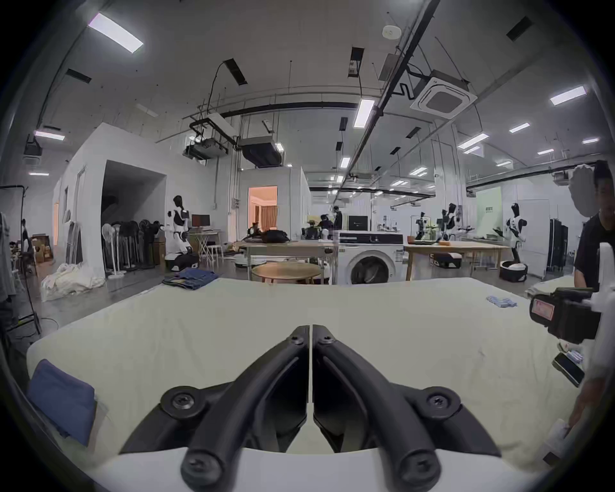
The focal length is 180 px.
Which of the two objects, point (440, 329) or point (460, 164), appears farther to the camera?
point (460, 164)

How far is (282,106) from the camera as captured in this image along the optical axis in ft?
10.964

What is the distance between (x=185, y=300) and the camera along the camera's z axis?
25.27 inches

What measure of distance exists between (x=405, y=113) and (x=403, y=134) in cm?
167.5

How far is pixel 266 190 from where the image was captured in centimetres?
668.5

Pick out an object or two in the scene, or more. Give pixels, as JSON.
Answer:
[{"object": "ceiling", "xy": [299, 66]}]

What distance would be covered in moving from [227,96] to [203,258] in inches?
200.16

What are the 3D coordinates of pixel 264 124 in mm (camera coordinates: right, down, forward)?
(-1796, -5004, 6286)

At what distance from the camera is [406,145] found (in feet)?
24.388

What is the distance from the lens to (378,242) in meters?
1.455

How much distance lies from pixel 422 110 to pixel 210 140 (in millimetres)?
5489

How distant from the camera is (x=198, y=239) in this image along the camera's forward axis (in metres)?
4.084

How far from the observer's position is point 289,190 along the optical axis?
6.333 metres

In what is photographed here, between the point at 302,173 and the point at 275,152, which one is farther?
the point at 302,173

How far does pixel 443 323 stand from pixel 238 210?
6.854m

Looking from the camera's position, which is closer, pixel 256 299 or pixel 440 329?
pixel 440 329

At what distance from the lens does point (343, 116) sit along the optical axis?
5823 mm

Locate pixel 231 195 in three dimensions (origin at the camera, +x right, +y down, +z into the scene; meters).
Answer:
(-2.669, -1.781, 5.864)
